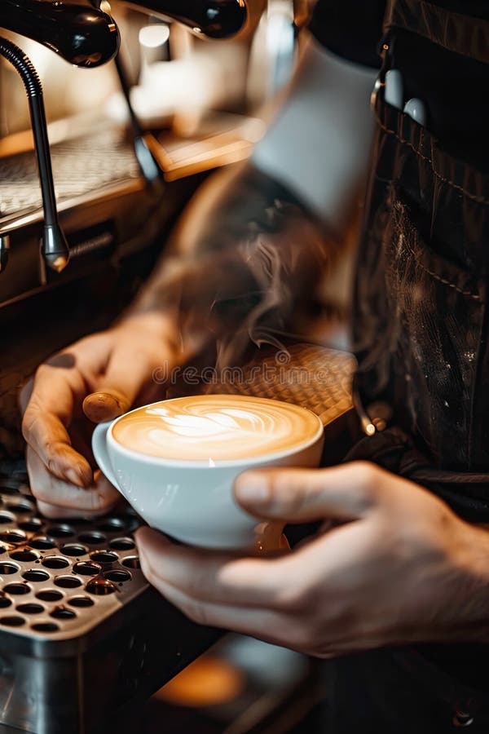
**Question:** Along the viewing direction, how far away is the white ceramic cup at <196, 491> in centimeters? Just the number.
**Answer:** 66.6

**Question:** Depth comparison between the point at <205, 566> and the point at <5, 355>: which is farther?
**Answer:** point at <5, 355>

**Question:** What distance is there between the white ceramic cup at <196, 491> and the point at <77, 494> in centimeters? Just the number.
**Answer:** 14.0

